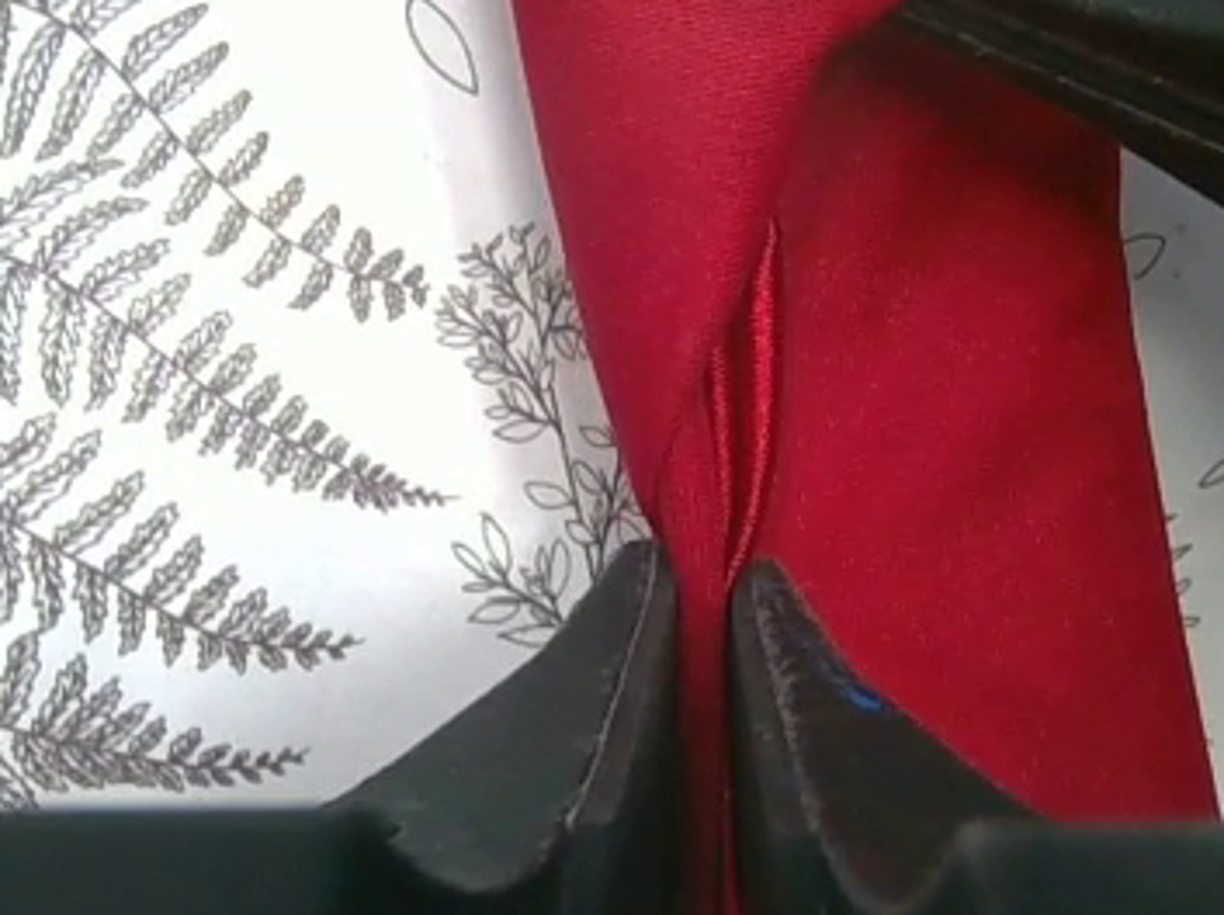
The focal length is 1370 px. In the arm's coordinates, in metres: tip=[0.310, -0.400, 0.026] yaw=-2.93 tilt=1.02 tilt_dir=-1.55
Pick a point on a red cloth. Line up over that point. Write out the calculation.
Red cloth: pixel (847, 258)
Spot straight below the gripper: (702, 582)
Error right in the image ≈ 0.015 m
Error up in the image ≈ 0.037 m
Image right, in the arm's axes = (cos(yaw), sin(yaw)) = (cos(-2.93), sin(-2.93)) = (-0.978, -0.210)
Image up, in the arm's axes = (-sin(yaw), cos(yaw)) = (0.210, -0.978)
Move = error right · image right + error up · image up = 0.015 · (-0.978, -0.210) + 0.037 · (0.210, -0.978) = (-0.007, -0.039) m
New position = tip + move = (0.310, -0.400) + (-0.007, -0.039) = (0.303, -0.439) m
Distance to move = √((-0.007)² + (-0.039)²) = 0.040 m
Already lined up (within 0.02 m)? 0.040 ≥ 0.02, so no
